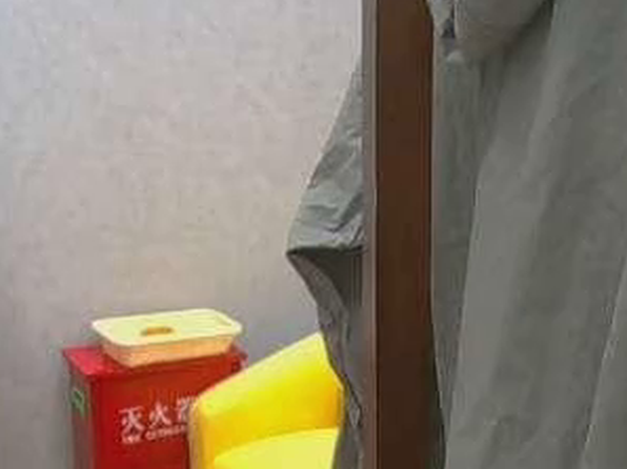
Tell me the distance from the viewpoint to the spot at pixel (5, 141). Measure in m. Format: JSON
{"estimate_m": 1.93}
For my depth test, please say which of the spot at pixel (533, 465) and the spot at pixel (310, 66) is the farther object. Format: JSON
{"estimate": "spot at pixel (310, 66)"}
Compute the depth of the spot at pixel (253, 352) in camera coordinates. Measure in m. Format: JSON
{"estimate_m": 2.22}
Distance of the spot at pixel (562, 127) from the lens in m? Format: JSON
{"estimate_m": 0.34}
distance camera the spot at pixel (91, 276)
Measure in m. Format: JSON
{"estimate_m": 2.03}
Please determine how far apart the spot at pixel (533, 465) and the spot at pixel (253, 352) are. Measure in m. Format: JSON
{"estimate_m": 1.88}
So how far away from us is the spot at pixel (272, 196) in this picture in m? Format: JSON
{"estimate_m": 2.25}
